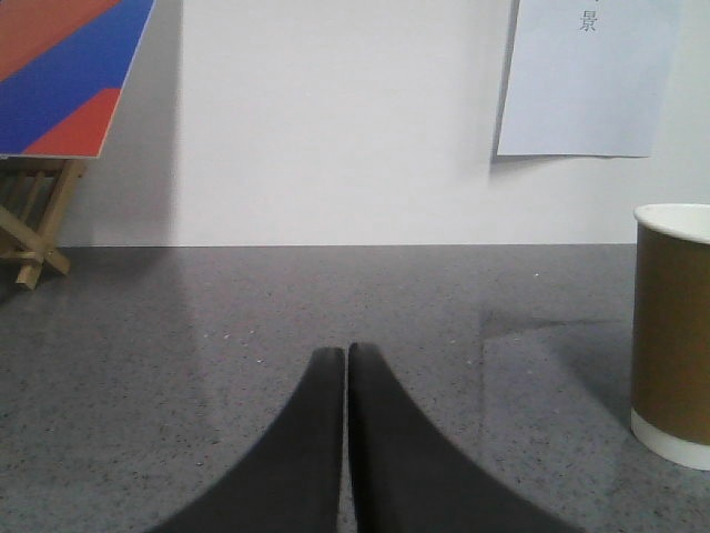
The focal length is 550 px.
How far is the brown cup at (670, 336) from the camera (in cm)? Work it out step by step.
Physical span ≈ 14.6 cm
Edges: (670, 204), (670, 460)
Span in the image = 460 - 204 = 256 px
Distance from the camera = focal length * physical span / span in the image = 550 * 14.6 / 256 = 31.4 cm
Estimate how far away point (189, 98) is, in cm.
66.5
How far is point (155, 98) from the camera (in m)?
0.66
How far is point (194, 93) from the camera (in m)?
0.66
